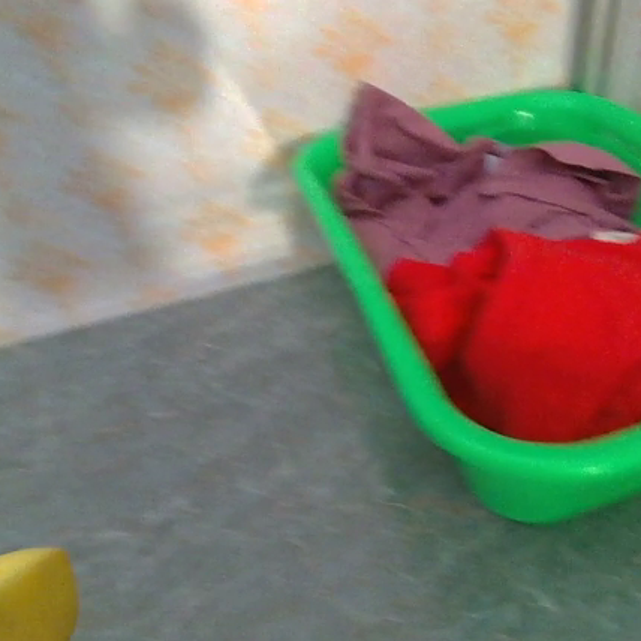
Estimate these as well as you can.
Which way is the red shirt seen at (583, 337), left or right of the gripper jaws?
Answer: From what I can see, right.
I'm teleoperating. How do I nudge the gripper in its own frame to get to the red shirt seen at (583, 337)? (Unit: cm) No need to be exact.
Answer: Move 10 centimeters to the right, 4 centimeters down and 18 centimeters forward.
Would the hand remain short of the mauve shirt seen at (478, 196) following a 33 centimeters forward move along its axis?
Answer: Yep.
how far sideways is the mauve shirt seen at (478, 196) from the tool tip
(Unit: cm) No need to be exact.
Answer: About 10 centimeters to the right.
